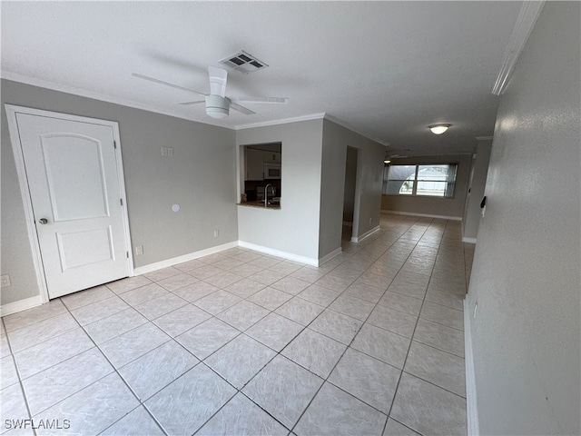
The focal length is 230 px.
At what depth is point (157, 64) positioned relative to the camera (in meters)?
1.92

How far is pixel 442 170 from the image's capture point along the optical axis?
26.3 feet

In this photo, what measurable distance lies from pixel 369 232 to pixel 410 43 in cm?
457

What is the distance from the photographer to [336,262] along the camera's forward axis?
12.6 feet

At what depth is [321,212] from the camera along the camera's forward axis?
3570 millimetres

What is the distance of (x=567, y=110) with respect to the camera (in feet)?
2.35

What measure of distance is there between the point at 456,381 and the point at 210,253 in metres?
3.71

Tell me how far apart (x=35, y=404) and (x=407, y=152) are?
823 cm

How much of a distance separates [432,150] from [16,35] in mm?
7830

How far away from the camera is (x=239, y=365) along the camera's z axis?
1746mm

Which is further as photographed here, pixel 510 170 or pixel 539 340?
pixel 510 170

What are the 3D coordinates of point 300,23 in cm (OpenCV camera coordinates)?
(6, -116, 137)

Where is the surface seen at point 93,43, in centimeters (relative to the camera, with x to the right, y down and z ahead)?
(-140, -124, 163)

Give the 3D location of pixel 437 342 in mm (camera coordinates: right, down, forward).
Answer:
(1274, 1085, 1999)

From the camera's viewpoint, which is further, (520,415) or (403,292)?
(403,292)

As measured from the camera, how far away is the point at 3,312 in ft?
7.56

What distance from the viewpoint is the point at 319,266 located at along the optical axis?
12.0 ft

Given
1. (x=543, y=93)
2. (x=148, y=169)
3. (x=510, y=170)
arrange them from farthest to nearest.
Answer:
(x=148, y=169) → (x=510, y=170) → (x=543, y=93)

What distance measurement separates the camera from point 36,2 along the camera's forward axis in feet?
4.11

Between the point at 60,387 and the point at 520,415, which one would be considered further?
the point at 60,387

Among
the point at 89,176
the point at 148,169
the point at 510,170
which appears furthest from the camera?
the point at 148,169

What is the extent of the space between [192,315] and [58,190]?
79.6 inches

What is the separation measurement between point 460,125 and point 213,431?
4.86 meters
